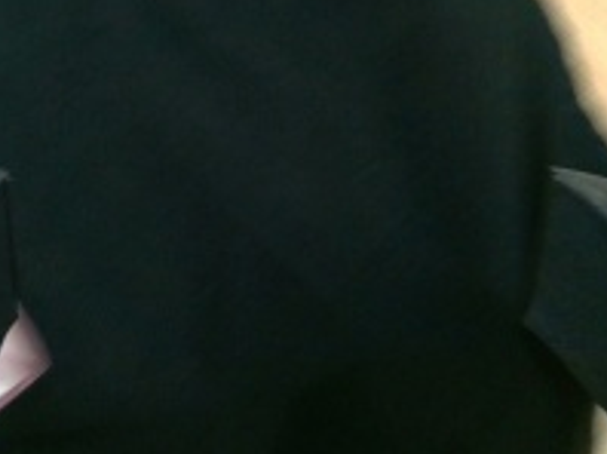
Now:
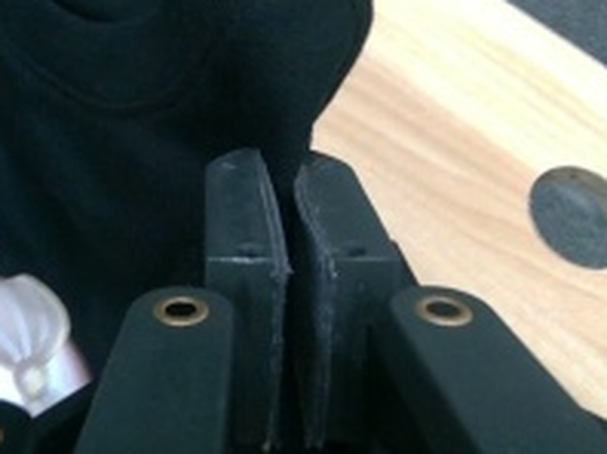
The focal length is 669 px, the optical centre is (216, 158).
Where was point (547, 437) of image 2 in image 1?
on the gripper
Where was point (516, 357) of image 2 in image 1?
on the gripper
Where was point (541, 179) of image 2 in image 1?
out of view
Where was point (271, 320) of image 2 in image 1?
on the gripper
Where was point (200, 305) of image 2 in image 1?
on the gripper
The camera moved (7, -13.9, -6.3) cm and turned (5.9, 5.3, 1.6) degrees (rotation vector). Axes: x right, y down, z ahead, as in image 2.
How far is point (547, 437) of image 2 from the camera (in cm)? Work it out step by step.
In image 1: it moves with the camera, so can't triangulate
Depth ≈ 5.3 cm
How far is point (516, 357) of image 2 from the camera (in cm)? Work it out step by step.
In image 1: it moves with the camera, so can't triangulate
Depth ≈ 6.3 cm
